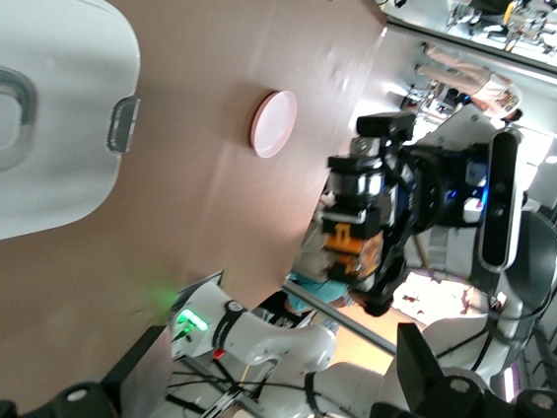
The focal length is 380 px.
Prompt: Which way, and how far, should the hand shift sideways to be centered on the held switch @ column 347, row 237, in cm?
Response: For the held switch @ column 347, row 237: 3.7 centimeters to the right.

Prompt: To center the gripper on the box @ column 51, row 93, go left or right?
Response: The box @ column 51, row 93? left.

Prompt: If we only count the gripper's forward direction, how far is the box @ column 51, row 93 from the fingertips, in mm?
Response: Approximately 196 millimeters.

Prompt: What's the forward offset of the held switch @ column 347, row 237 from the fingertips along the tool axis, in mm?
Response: Approximately 116 millimeters.

